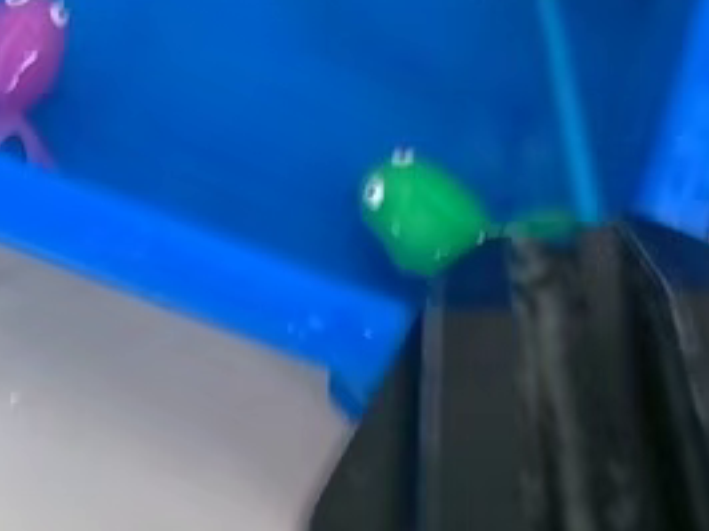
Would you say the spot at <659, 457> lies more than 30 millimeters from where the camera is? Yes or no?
yes
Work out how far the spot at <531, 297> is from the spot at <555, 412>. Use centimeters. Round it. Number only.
1
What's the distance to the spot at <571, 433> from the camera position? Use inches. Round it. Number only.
3
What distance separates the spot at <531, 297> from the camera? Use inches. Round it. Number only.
3
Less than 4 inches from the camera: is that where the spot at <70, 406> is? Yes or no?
no
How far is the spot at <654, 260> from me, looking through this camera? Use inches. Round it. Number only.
3
